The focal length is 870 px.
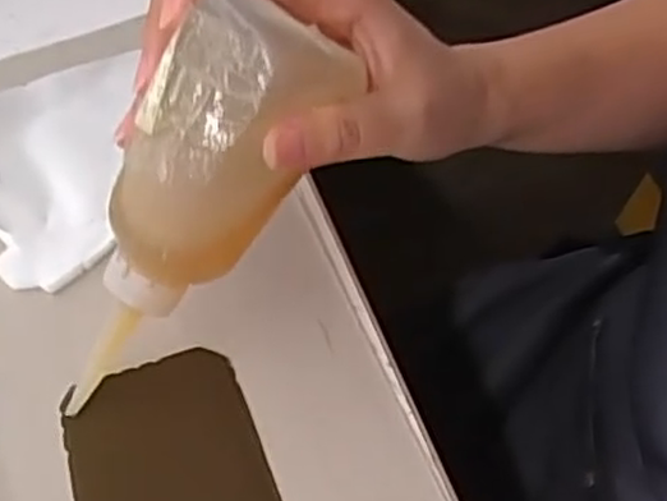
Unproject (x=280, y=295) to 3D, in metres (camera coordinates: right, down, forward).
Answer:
(-0.023, 0.020, 0.369)

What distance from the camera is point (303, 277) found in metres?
0.371

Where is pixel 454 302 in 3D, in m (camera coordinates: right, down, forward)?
(0.075, 0.033, 0.545)

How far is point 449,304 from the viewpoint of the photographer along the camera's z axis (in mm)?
543

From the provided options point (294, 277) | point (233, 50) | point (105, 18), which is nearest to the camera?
point (233, 50)

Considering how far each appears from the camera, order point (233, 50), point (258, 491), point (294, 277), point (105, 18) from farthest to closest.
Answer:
point (105, 18) > point (294, 277) > point (258, 491) > point (233, 50)

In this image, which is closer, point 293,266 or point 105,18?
point 293,266

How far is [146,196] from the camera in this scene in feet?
0.962

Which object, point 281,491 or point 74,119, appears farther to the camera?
point 74,119

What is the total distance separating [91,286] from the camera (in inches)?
14.49

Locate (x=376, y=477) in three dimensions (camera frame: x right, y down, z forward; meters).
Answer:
(0.017, 0.089, 0.335)

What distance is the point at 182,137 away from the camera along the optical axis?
28.2 centimetres

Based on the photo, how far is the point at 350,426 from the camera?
1.131ft

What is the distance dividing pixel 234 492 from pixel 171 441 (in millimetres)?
33

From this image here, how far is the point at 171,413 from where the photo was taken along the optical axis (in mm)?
342

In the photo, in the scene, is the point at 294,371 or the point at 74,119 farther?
the point at 74,119

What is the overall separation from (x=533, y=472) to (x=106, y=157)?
26.0 centimetres

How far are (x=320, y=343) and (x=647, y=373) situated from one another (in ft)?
0.431

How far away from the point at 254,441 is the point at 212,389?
28 mm

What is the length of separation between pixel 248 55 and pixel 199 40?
16mm

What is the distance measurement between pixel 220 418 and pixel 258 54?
14.8 centimetres

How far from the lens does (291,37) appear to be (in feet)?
0.910

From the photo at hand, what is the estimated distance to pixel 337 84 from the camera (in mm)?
292
